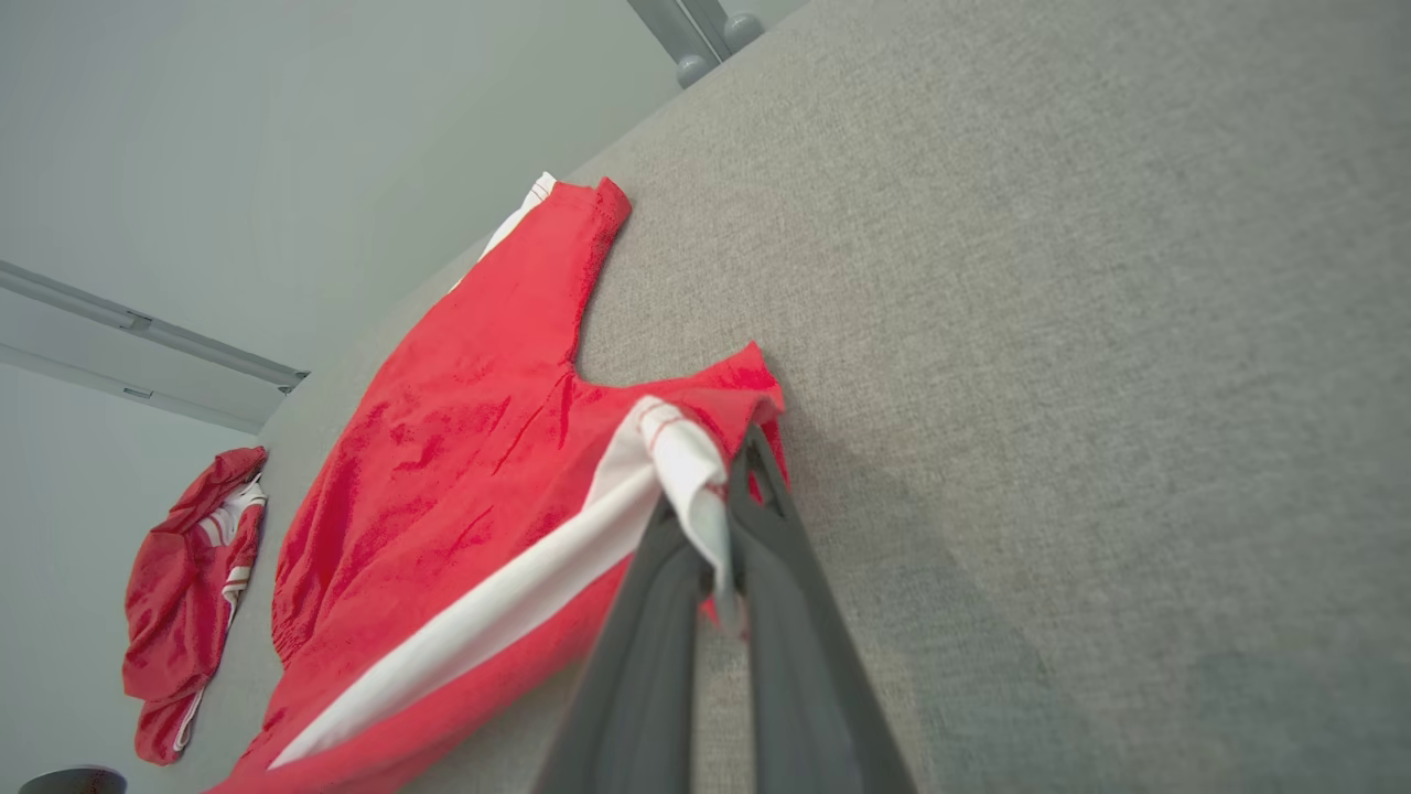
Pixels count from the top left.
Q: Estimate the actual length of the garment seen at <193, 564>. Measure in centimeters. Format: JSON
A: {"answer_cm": 23.2}
